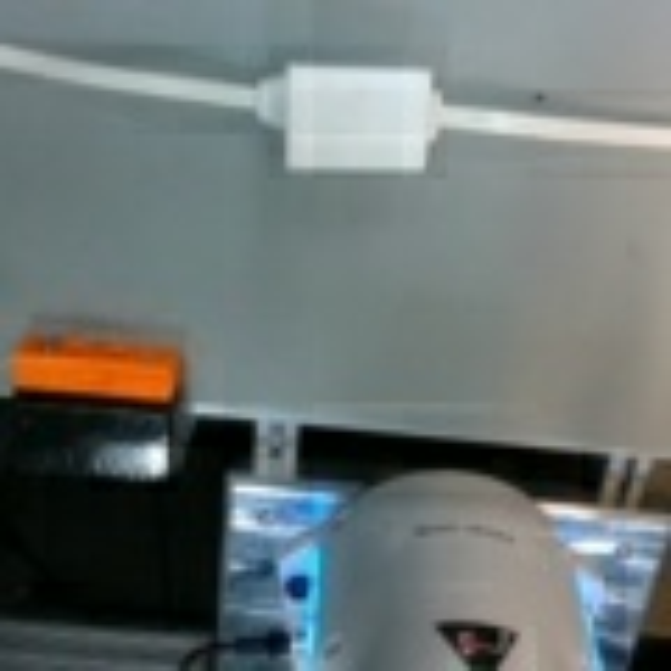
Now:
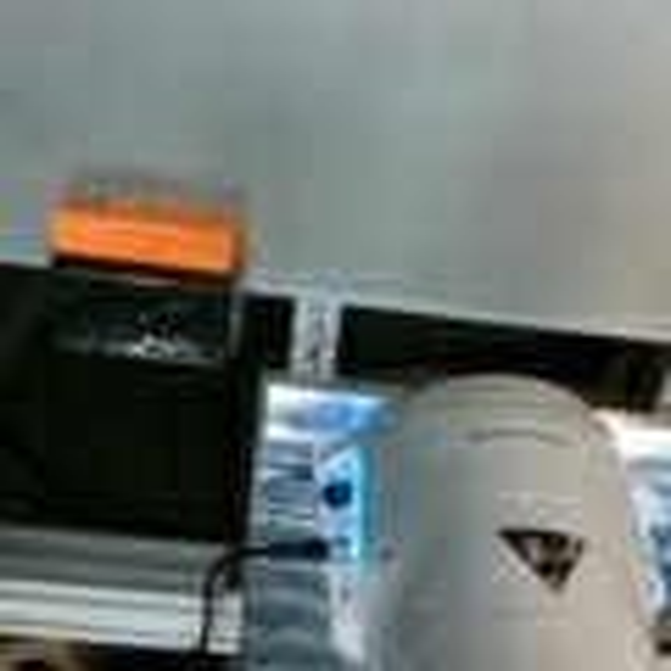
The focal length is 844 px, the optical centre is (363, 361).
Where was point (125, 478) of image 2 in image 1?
[118, 564]
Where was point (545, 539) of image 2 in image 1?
[478, 633]
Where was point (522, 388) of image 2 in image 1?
[467, 484]
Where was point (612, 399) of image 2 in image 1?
[556, 490]
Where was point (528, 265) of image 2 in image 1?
[438, 386]
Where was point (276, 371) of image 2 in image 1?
[242, 472]
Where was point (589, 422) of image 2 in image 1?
[531, 514]
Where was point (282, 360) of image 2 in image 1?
[247, 461]
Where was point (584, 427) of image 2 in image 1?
[525, 519]
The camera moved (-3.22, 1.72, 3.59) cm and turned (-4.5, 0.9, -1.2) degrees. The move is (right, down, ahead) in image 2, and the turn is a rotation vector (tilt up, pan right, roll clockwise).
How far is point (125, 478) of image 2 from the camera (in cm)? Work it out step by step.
Same point in image 1: (118, 564)
Lens distortion: small
Corrected for the turn = (118, 564) rotated by (4.5, -0.9, 1.2) degrees = (104, 491)
Disparity in x = 104 - 125 = -21 px
Pixels from centre = 104 - 363 = -259 px
Depth = (focal length * move right - pixels from centre * move ahead) / disparity = (844 * (-3.22) - (-259) * 3.59) / (-21) = (-2717.68 - (-929.81)) / (-21) = -1787.87 / (-21) = 85.1 cm
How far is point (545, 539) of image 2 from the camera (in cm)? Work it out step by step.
Same point in image 1: (478, 633)
Lens distortion: small
Corrected for the turn = (478, 633) rotated by (4.5, -0.9, 1.2) degrees = (457, 563)
Disparity in x = 457 - 545 = -88 px
Pixels from centre = 457 - 363 = 94 px
Depth = (focal length * move right - pixels from centre * move ahead) / disparity = (844 * (-3.22) - 94 * 3.59) / (-88) = (-2717.68 - 337.46) / (-88) = -3055.14 / (-88) = 34.7 cm
